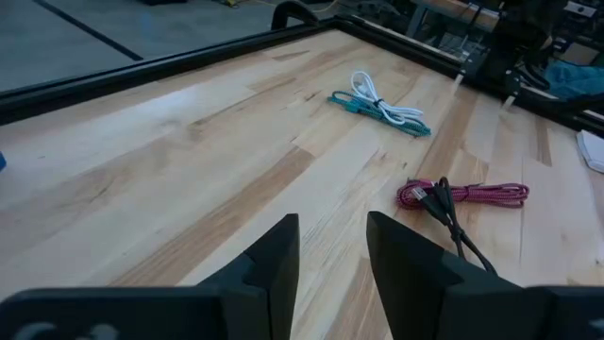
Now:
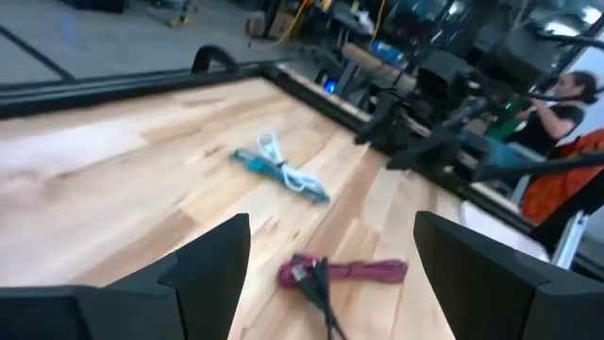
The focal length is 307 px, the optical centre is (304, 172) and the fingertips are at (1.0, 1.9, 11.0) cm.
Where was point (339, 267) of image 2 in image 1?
[456, 189]
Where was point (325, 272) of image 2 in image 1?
[446, 190]
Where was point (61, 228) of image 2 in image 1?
[209, 161]
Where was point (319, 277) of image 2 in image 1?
[440, 196]
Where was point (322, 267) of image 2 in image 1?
[441, 187]
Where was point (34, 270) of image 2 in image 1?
[200, 192]
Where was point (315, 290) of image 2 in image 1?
[439, 207]
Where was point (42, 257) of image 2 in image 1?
[202, 183]
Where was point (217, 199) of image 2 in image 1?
[326, 136]
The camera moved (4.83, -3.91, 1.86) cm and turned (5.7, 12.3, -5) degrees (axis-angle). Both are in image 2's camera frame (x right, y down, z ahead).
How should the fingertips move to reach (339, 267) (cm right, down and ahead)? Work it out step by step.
Match in image 1: (456, 189)
Lens distortion: small
With the camera's turn undone = (456, 189) rotated by (-5.7, -12.3, 5) degrees = (379, 227)
Shift in x = 379 − 339 = 40 px
Pixels from centre = 379 − 304 = 75 px
Depth = (focal length × move right − pixels from centre × move ahead) / shift = (307 × 4.83 − 75 × 1.86) / 40 = (1482.81 − 139.5) / 40 = 1343.31 / 40 = 33.6 cm
Right of the camera = (x − centre x) × depth / focal length = (339 − 304) × 33.6 / 307 = 3.8 cm
Down from the camera = (y − centre y) × depth / focal length = (267 − 172) × 33.6 / 307 = 10.4 cm
Offset = (right, down, depth) − fingertips = (3.8, 10.4, 33.6) − (1.0, 1.9, 11.0) = (2.8, 8.5, 22.6) cm
Between the fingers? no
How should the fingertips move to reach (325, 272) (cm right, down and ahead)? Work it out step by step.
Match in image 1: (446, 190)
Lens distortion: small
With the camera's turn undone = (446, 190) rotated by (-5.7, -12.3, 5) degrees = (370, 228)
Shift in x = 370 − 325 = 45 px
Pixels from centre = 370 − 304 = 66 px
Depth = (focal length × move right − pixels from centre × move ahead) / shift = (307 × 4.83 − 66 × 1.86) / 45 = (1482.81 − 122.76) / 45 = 1360.05 / 45 = 30.2 cm
Right of the camera = (x − centre x) × depth / focal length = (325 − 304) × 30.2 / 307 = 2.1 cm
Down from the camera = (y − centre y) × depth / focal length = (272 − 172) × 30.2 / 307 = 9.8 cm
Offset = (right, down, depth) − fingertips = (2.1, 9.8, 30.2) − (1.0, 1.9, 11.0) = (1.1, 7.9, 19.2) cm
Between the fingers? no
